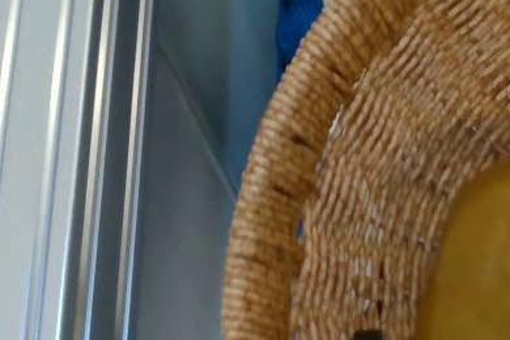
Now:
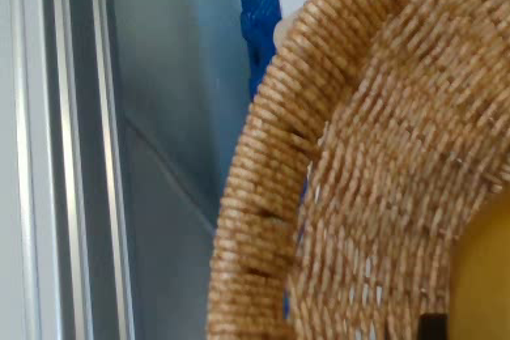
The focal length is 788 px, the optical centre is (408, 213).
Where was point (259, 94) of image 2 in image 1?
[312, 31]
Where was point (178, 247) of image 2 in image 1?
[181, 171]
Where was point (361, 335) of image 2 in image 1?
[359, 268]
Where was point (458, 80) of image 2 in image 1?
[486, 54]
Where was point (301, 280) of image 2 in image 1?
[317, 207]
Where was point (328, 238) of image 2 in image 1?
[346, 175]
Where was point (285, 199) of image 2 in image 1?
[317, 130]
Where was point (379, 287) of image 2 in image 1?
[382, 229]
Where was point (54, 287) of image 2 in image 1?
[69, 181]
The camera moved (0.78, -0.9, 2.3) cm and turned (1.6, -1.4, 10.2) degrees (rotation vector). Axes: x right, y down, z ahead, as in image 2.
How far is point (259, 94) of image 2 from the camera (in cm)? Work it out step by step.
Same point in image 1: (312, 31)
Lens distortion: small
Corrected for the turn = (312, 31) rotated by (-1.6, 1.4, -10.2) degrees = (303, 72)
Shift in x = 303 − 259 = 44 px
Pixels from centre = 303 − 408 = -105 px
Depth = (focal length × move right − pixels from centre × move ahead) / shift = (788 × 0.78 − (-105) × 2.3) / 44 = (614.64 − (-241.5)) / 44 = 856.14 / 44 = 19.5 cm
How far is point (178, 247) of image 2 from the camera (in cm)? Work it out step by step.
Same point in image 1: (181, 171)
Lens distortion: small
Corrected for the turn = (181, 171) rotated by (-1.6, 1.4, -10.2) degrees = (200, 232)
Shift in x = 200 − 178 = 22 px
Pixels from centre = 200 − 408 = -208 px
Depth = (focal length × move right − pixels from centre × move ahead) / shift = (788 × 0.78 − (-208) × 2.3) / 22 = (614.64 − (-478.4)) / 22 = 1093.04 / 22 = 49.7 cm
